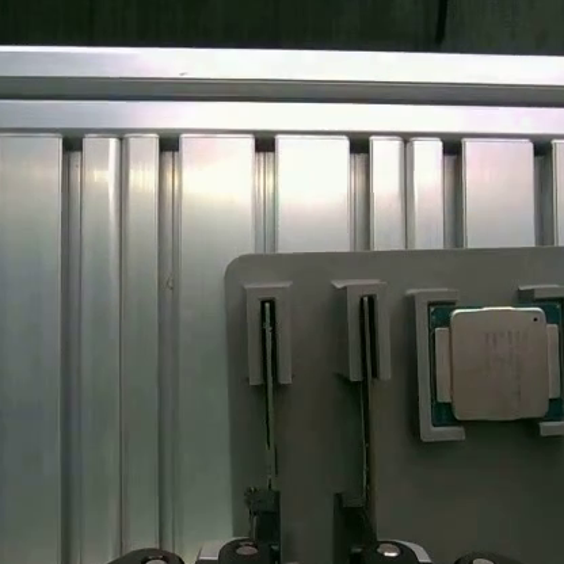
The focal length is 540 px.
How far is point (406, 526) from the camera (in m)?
0.21
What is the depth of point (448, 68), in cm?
22.7
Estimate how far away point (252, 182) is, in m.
0.22
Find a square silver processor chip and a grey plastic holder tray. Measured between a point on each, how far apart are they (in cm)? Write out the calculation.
Square silver processor chip: at (500, 381), depth ~ 20.3 cm
Grey plastic holder tray: at (530, 491), depth ~ 21.6 cm
Offset in the image plane ~ 5.0 cm
Depth offset = 21.6 - 20.3 = 1.3 cm
Distance = sqrt(offset in the image plane**2 + depth offset**2) = sqrt(5.0**2 + 1.3**2) = 5.2 cm
